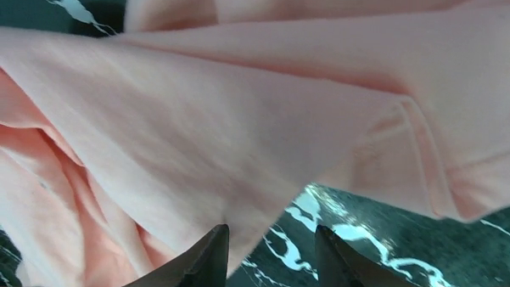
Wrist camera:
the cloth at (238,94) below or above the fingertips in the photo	above
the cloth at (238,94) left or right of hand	left
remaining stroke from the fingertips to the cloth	1.0 inches
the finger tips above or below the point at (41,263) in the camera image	above
